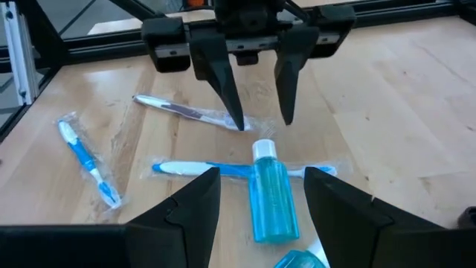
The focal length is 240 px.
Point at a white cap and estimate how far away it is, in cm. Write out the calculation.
Pixel: (263, 145)
Edge pixels: (253, 151), (275, 147)
Apparent size = sqrt((275 - 253)**2 + (151 - 147)**2) = 22 px
True size ~ 2.1 cm
Distance = focal length * true size / apparent size = 240 * 2.1 / 22 = 22.9 cm
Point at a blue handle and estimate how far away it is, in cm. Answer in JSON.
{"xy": [86, 160], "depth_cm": 26.3}
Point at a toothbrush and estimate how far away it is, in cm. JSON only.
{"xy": [109, 196], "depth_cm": 22.2}
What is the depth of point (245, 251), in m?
0.190
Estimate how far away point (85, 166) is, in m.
0.258
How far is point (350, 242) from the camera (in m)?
0.069
